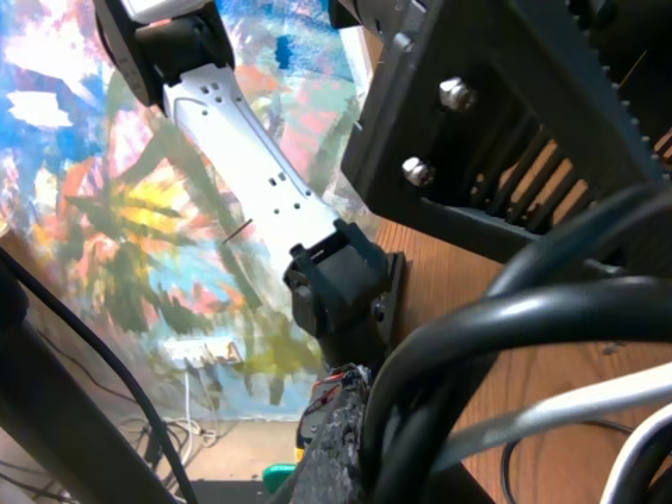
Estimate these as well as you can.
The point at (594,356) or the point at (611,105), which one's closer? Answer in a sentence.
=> Checking the point at (611,105) against the point at (594,356), the one with less depth is the point at (611,105).
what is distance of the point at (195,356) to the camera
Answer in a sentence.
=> The point at (195,356) is at a depth of 146.5 centimeters.
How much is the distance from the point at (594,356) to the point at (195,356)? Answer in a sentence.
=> Measured point to point, the point at (594,356) and the point at (195,356) are 127.3 centimeters apart.
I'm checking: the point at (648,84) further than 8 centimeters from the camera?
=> yep
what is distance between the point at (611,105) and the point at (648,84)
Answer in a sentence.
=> From the point at (611,105) to the point at (648,84) it is 9.9 centimeters.
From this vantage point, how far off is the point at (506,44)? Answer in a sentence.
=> The distance between the lens and the point at (506,44) is 8.2 centimeters.
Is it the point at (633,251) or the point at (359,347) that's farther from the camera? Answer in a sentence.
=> Of the pair the point at (633,251) and the point at (359,347), the one farther out is the point at (359,347).
